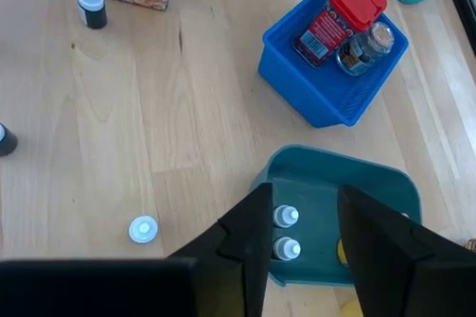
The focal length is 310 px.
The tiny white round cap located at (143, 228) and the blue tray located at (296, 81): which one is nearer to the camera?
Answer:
tiny white round cap
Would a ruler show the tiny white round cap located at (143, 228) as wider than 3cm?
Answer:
No.
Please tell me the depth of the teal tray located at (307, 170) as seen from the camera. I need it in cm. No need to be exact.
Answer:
28
